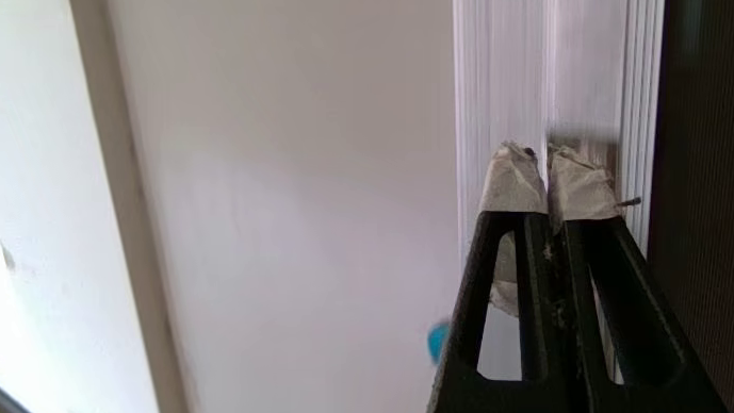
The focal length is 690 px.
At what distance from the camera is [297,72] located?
22.75 inches

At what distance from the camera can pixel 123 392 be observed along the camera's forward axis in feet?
3.300

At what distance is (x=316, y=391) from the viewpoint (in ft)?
2.320

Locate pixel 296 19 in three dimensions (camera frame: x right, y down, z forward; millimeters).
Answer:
(-53, -147, 557)

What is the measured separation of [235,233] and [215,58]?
0.174 meters

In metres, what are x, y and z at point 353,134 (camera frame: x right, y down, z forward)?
(-0.009, -0.057, 0.558)

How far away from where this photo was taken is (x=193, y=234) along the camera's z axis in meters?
0.764

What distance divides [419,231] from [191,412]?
500 mm

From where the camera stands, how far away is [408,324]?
0.587 metres

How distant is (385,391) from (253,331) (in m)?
0.178

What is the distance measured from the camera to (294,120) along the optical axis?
59.9 centimetres

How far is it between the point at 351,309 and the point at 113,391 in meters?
0.542

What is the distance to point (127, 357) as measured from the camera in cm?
96.4

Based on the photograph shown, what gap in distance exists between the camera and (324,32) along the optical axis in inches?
21.33

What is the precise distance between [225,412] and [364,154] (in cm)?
43.2

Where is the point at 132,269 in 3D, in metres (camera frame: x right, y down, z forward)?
(-0.273, 0.075, 0.877)

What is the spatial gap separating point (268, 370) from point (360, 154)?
11.94 inches

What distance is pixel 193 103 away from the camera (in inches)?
27.03
